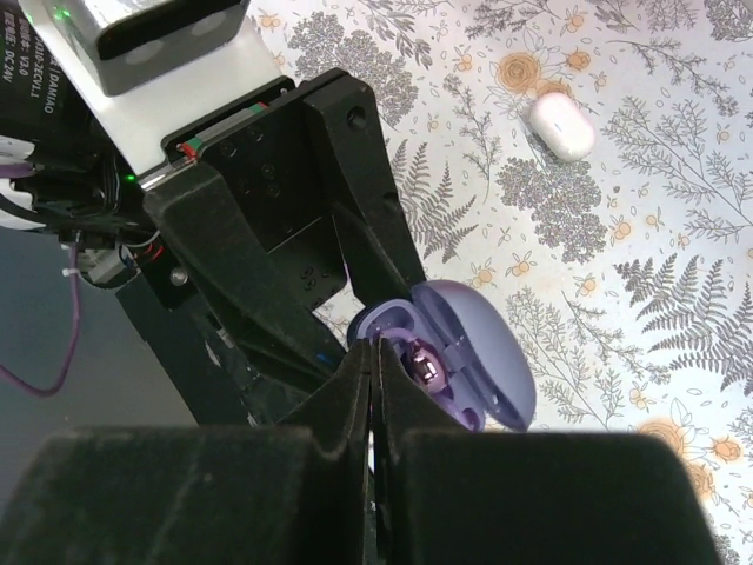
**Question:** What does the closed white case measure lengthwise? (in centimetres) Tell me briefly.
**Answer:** It measures roughly 6.8 cm.

